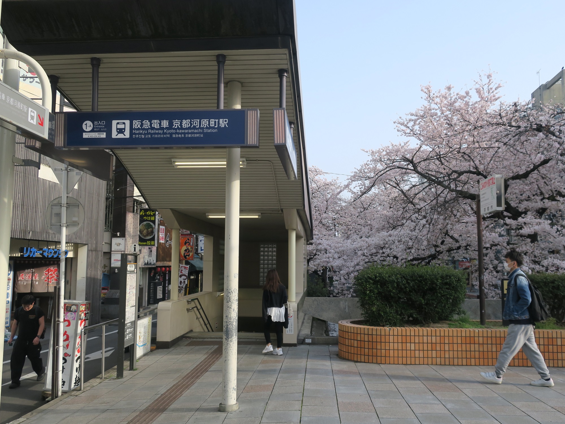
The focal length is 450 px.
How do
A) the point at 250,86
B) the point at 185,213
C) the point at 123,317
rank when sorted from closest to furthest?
the point at 250,86 → the point at 123,317 → the point at 185,213

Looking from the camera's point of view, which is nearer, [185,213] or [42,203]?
[185,213]

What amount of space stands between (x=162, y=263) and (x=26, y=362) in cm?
2038

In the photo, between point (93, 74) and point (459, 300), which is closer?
point (93, 74)

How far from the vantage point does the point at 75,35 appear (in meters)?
5.02

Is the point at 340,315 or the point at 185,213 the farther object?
the point at 340,315

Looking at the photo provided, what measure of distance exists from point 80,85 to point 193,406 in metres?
4.49

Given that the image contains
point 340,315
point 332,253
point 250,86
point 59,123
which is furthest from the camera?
point 332,253

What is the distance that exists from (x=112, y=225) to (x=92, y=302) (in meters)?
7.48

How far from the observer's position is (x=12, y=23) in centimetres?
495

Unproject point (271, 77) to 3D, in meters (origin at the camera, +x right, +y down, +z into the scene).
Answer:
(-0.14, -1.70, 5.68)

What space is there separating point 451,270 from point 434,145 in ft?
28.1

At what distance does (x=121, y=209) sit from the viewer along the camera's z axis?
25.9 meters

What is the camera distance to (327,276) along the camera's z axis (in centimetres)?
2670

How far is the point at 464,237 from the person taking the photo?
1368cm

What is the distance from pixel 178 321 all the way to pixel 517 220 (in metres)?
8.95

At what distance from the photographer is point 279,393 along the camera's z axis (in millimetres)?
5578

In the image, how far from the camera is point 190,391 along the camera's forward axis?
595 cm

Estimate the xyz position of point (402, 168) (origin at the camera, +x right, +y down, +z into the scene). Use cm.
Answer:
(351, -126, 1316)

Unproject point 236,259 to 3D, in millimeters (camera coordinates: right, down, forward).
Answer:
(-523, 543, 5113)

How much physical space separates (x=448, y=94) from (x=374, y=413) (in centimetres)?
1522

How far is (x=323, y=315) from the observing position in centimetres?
1348

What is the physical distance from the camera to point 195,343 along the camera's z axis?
32.3 feet
